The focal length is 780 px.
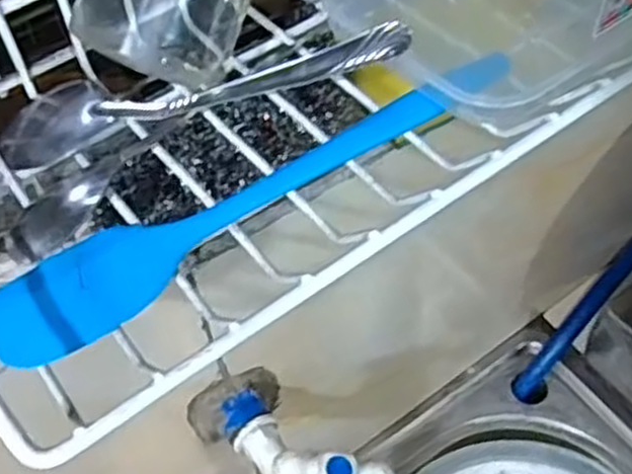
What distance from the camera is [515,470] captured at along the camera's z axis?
61.7cm

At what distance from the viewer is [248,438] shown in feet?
1.387

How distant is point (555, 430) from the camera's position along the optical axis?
0.662 m

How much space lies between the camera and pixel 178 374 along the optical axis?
0.212 meters

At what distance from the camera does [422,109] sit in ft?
0.948

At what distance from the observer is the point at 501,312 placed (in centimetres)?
69.2

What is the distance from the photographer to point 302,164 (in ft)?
0.934

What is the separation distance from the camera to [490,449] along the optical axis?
2.059 ft

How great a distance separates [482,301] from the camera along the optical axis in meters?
0.695

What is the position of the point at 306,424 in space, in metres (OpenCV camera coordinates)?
(-0.007, 0.132, 0.542)
